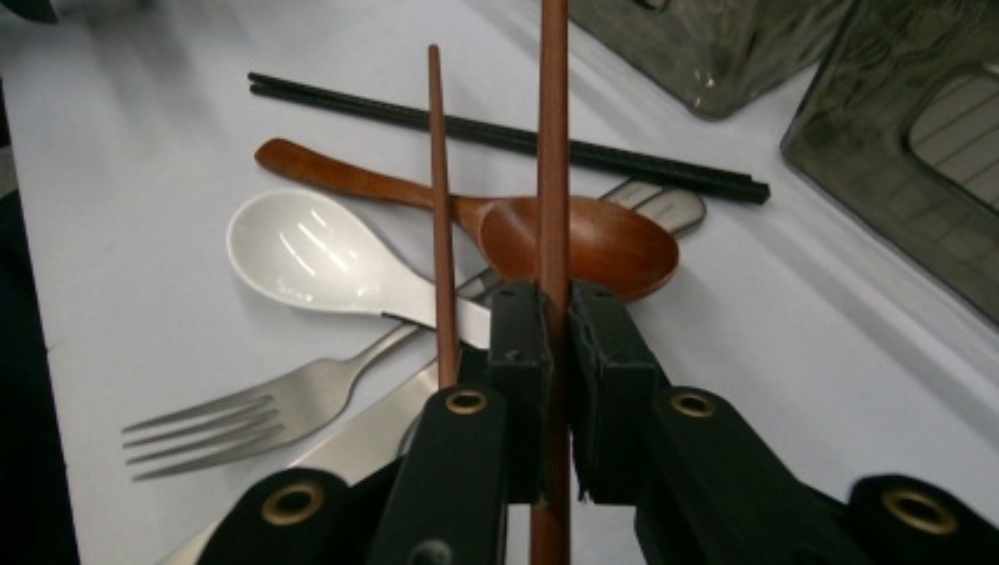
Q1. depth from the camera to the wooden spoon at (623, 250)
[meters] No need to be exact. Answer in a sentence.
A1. The camera sees the wooden spoon at (623, 250) at a depth of 0.16 meters.

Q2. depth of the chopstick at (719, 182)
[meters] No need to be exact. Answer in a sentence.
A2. The camera sees the chopstick at (719, 182) at a depth of 0.18 meters.

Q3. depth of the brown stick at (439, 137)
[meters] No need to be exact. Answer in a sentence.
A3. The camera sees the brown stick at (439, 137) at a depth of 0.20 meters.

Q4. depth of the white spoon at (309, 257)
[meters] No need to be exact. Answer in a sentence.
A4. The camera sees the white spoon at (309, 257) at a depth of 0.18 meters.

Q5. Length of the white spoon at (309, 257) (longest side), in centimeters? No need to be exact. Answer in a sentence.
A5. Along its longest axis, the white spoon at (309, 257) measures 6 centimeters.

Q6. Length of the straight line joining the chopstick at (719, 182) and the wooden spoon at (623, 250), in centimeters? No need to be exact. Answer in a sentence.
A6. The vector from the chopstick at (719, 182) to the wooden spoon at (623, 250) has a length of 5 centimeters.

